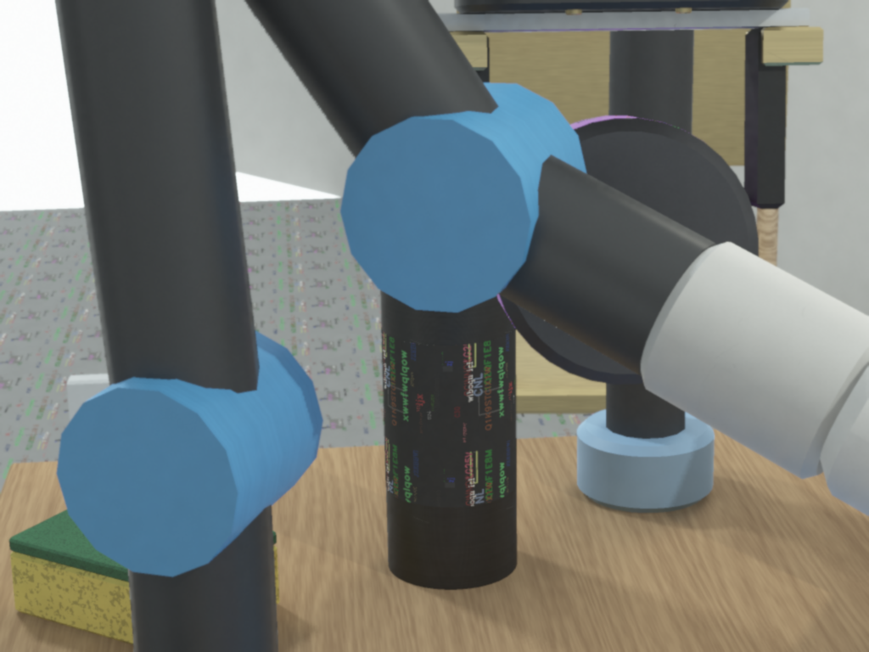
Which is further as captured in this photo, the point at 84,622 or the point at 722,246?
the point at 84,622

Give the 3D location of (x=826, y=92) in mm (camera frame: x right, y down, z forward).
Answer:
(807, -481, 3829)

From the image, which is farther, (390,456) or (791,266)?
(791,266)

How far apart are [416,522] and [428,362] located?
0.08 meters

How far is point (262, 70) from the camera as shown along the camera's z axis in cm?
522.5

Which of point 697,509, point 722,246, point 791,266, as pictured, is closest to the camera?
point 722,246

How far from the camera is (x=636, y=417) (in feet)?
3.00

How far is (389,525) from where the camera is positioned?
0.85m

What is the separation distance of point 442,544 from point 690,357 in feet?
1.21

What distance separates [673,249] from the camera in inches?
19.25

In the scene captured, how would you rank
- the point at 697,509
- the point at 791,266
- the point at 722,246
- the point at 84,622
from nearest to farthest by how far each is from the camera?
the point at 722,246 → the point at 84,622 → the point at 697,509 → the point at 791,266

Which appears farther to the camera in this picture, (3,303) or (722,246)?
(3,303)

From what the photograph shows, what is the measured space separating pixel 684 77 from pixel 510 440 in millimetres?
194

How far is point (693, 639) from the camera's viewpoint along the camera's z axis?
30.87 inches

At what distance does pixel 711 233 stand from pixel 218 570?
0.625ft

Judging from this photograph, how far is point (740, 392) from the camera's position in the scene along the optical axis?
1.557 ft

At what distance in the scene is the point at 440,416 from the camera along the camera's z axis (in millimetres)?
812

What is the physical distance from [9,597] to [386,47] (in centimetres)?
43.7

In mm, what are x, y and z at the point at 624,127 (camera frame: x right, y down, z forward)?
(59, -62, 582)

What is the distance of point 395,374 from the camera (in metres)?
0.82

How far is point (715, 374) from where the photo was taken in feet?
1.56

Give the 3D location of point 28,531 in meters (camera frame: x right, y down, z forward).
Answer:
(-0.179, 0.090, 0.819)

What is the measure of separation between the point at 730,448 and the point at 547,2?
48.0 centimetres
